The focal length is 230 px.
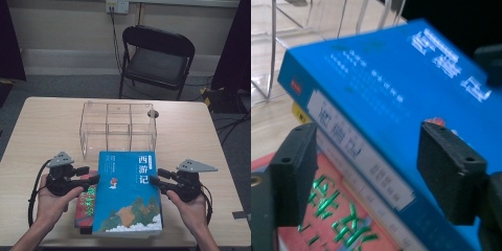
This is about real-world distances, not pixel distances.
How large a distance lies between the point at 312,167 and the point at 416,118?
0.281ft

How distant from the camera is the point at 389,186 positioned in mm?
127

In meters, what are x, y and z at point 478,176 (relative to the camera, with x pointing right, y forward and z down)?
(0.030, 0.071, 0.015)

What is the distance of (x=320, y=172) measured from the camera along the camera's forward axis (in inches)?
5.96

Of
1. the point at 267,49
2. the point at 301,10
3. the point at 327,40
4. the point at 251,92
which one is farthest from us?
the point at 301,10

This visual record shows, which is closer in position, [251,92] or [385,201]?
[385,201]

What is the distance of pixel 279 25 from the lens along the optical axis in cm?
34.1

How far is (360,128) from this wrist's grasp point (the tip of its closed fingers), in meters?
0.015

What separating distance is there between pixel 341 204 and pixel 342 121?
0.054 meters

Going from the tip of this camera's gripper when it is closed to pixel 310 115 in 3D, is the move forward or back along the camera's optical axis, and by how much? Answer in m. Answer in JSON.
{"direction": "forward", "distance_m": 0.034}

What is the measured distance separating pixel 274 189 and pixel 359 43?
0.145 meters

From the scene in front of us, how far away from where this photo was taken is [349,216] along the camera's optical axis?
141mm

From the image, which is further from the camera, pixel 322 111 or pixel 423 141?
pixel 322 111

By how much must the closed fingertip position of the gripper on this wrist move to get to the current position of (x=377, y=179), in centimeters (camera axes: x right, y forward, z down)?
(0.6, 1.7, 2.3)

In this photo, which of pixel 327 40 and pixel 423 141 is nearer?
pixel 423 141

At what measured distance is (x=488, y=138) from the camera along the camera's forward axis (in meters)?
0.171

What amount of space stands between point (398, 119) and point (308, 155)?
76 millimetres

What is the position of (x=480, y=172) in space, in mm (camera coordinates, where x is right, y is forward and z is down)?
(30, 71, 14)

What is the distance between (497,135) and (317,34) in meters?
0.309

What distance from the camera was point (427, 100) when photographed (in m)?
0.170

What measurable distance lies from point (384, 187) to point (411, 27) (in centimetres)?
17.6

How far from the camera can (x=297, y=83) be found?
0.476ft

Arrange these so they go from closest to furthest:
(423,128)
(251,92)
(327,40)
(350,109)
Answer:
1. (423,128)
2. (350,109)
3. (327,40)
4. (251,92)

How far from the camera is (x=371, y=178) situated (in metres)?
0.133

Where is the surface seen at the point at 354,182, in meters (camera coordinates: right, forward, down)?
(-0.015, 0.148, 0.037)

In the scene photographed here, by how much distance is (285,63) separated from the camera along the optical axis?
0.481 feet

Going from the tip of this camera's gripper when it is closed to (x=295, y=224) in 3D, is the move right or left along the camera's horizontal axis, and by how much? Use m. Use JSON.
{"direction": "left", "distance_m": 0.020}
